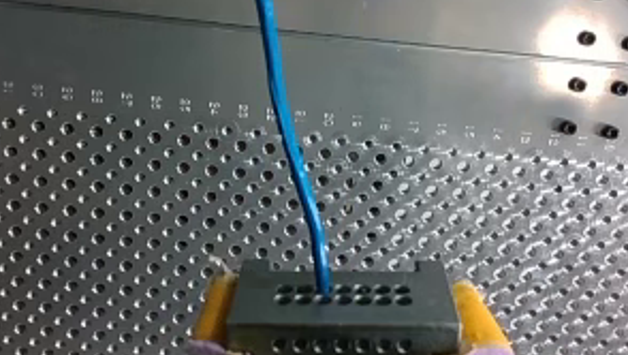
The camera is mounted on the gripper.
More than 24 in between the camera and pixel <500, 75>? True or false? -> false
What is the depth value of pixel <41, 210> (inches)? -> 18.8
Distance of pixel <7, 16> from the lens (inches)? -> 17.3
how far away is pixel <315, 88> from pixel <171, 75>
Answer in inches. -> 3.9
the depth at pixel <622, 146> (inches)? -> 17.7
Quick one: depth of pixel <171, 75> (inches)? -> 17.6
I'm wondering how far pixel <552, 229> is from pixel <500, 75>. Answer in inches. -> 4.8
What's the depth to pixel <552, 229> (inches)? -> 18.4
